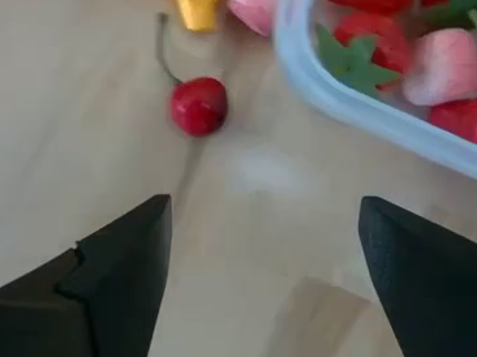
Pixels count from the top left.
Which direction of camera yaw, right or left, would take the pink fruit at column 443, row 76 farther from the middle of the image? Left.
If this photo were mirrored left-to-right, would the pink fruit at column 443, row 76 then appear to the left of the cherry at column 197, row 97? Yes.
